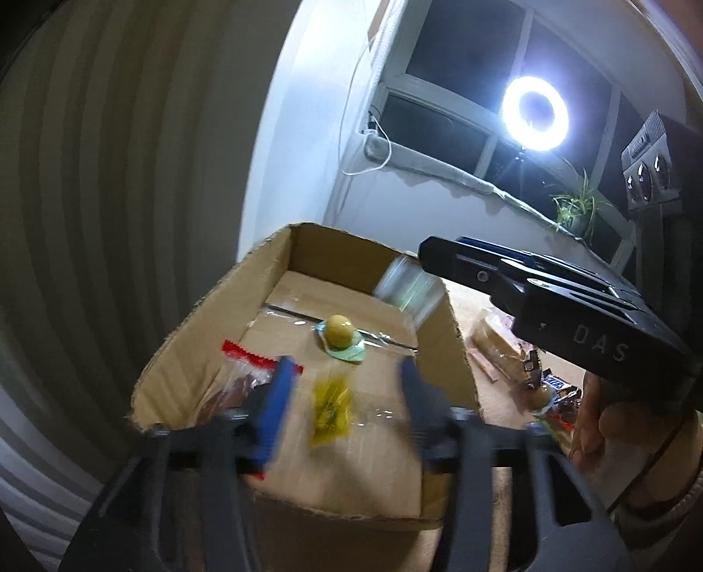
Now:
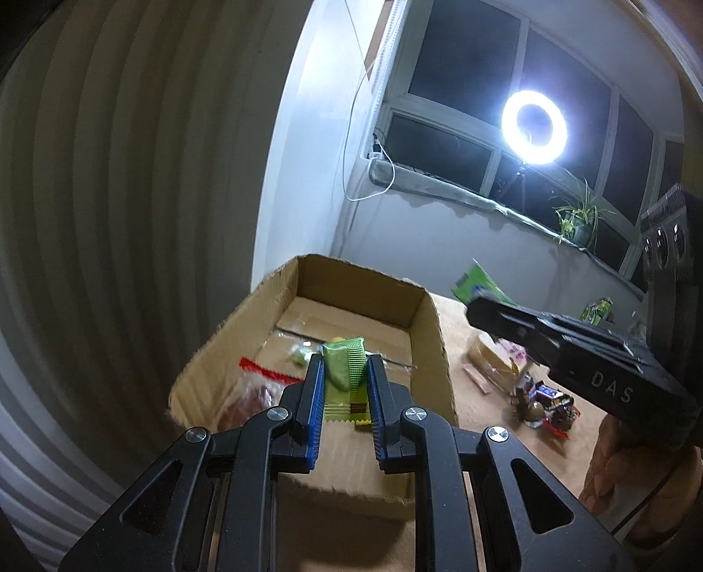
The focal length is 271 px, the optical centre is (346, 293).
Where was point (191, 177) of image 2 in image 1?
[173, 129]
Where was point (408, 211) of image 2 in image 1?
[403, 189]
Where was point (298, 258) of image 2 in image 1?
[290, 227]
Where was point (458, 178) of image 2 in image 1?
[454, 159]
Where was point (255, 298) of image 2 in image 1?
[241, 270]
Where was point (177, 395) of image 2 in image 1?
[143, 390]
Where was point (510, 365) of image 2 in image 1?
[519, 352]
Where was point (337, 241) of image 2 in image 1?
[329, 216]
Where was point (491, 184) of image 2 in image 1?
[486, 167]
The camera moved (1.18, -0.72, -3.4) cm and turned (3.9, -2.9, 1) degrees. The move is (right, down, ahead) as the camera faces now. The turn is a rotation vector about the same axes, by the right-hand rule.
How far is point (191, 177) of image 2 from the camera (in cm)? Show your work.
In image 1: (173, 129)
Lens distortion: too large to triangulate
Estimated depth ≈ 18.4 cm
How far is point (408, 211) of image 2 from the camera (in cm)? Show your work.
In image 1: (403, 189)
Lens distortion: too large to triangulate
Estimated depth ≈ 81.0 cm
